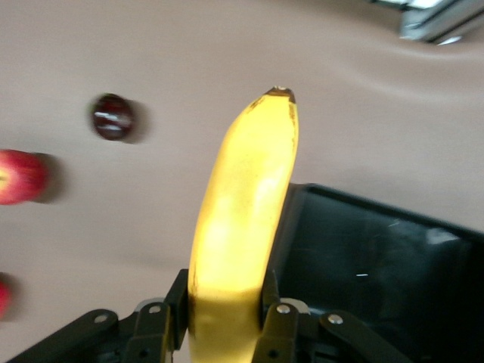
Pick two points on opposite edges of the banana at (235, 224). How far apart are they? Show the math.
Physical size ≈ 3.3 cm
Edge pixels: (198, 217), (275, 233)
Size in pixels = √((275 - 198)² + (233 - 217)²) = 79 px
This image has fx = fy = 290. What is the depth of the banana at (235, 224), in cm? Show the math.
Depth = focal length × physical size / size in pixels = 290 × 3.3 / 79 = 12.1 cm
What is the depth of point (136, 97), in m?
0.419
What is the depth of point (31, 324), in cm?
44.7
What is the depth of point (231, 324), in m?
0.122
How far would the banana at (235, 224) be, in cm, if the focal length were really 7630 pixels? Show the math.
Depth = focal length × physical size / size in pixels = 7630 × 3.3 / 79 = 318.7 cm
